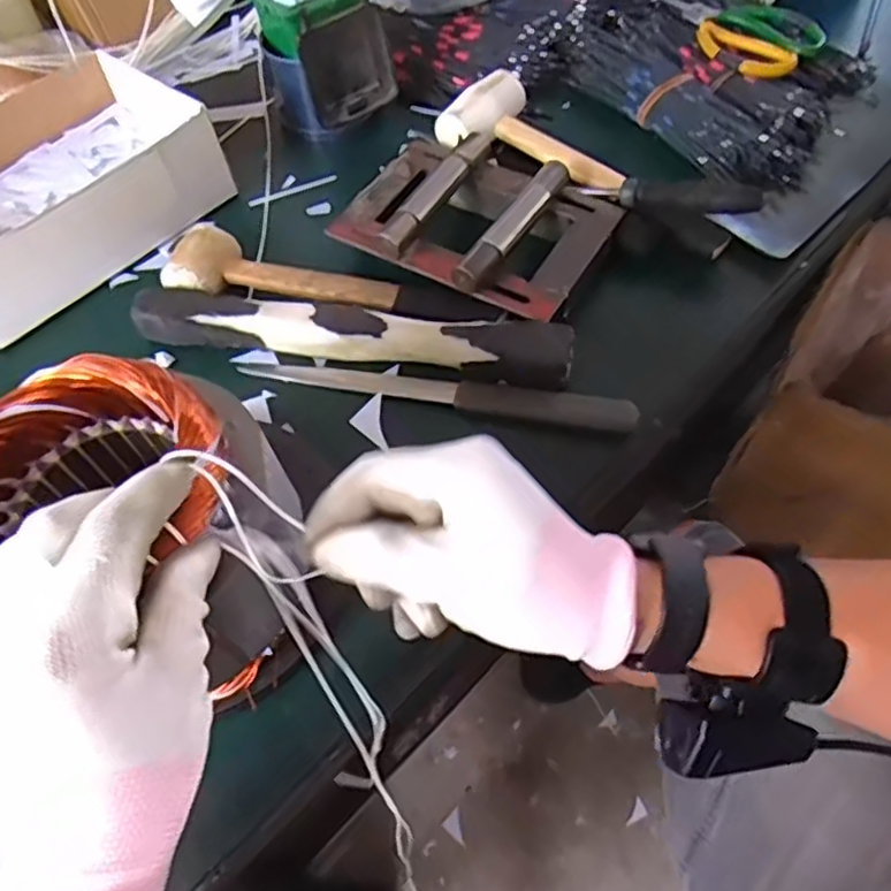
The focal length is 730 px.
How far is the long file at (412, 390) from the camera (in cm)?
51.0
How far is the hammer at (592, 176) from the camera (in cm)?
58.6
